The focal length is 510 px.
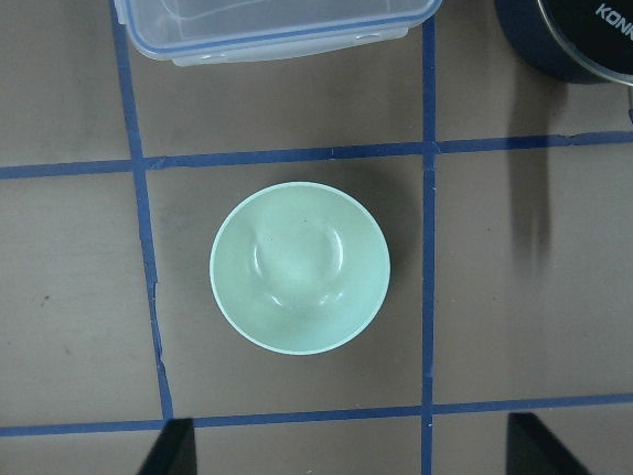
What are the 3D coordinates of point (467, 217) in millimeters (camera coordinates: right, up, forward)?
(127, 17, 436)

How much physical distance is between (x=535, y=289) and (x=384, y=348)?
0.14 meters

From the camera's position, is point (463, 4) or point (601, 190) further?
point (601, 190)

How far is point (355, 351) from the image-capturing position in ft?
1.52

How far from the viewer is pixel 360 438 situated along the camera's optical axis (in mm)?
484

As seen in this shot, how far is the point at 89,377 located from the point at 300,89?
0.32 meters

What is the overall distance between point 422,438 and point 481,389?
0.07m

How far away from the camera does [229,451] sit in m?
0.48

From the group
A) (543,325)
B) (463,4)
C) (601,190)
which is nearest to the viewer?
(463,4)

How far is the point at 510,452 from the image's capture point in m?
0.14

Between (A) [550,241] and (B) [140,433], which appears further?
(B) [140,433]

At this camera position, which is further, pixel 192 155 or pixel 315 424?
pixel 315 424

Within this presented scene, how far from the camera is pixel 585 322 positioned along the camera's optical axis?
1.509 ft

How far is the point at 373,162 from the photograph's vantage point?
0.42m

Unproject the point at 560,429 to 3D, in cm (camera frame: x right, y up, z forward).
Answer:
(23.1, -18.2, 48.6)

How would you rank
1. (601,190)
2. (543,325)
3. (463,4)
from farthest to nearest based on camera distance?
(543,325), (601,190), (463,4)

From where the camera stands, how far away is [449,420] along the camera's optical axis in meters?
0.48

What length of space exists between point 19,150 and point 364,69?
0.944 feet

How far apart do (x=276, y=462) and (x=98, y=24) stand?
1.354 feet

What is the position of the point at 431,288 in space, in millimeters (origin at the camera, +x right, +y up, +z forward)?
(101, -44, 450)

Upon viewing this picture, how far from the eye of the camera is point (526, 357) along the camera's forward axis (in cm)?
46.7

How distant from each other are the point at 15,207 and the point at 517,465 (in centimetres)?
43.0

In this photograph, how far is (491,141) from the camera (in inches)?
16.62
